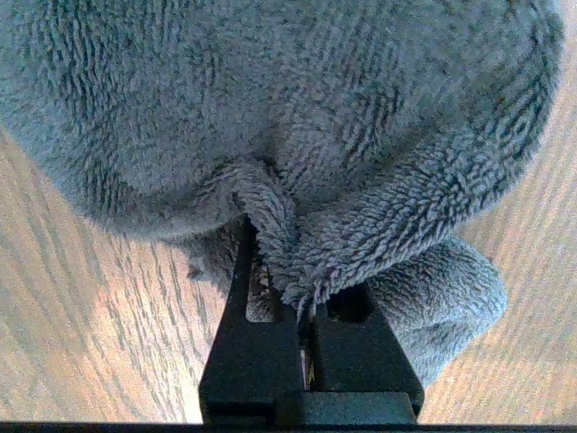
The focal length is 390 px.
(1) Which has the larger distance to the camera, the spot at pixel 509,405 or the small plush grey microfibre cloth at 256,113? Answer in a sentence.
Solution: In this photo, of the spot at pixel 509,405 and the small plush grey microfibre cloth at 256,113, the more distant one is the spot at pixel 509,405.
(2) Quick one: depth of the spot at pixel 119,316 (centimetres)? Answer in a sentence.
Solution: The spot at pixel 119,316 lies at roughly 14.6 centimeters from the camera.
(3) For the spot at pixel 115,334 and the spot at pixel 458,380, which is farther from the camera? Answer in a sentence.
Solution: Between the spot at pixel 458,380 and the spot at pixel 115,334, the one that lies farther from the camera is the spot at pixel 458,380.
(4) Tell me the distance between the spot at pixel 104,77 and the small plush grey microfibre cloth at 256,113. Report lengths in centimetres. Answer in a sentence.
Solution: The spot at pixel 104,77 and the small plush grey microfibre cloth at 256,113 are 4.2 centimeters apart.
(5) Which of these is closer to the viewer: the spot at pixel 485,318 or the spot at pixel 104,77? Answer in a sentence.
Solution: Depth-wise, of the spot at pixel 485,318 and the spot at pixel 104,77, the nearer is the spot at pixel 104,77.
(6) Work out how far the spot at pixel 283,124 is from the camera's viewpoint. Report lengths in centimetres. Tell me briefly.
Solution: The depth of the spot at pixel 283,124 is 11.5 centimeters.
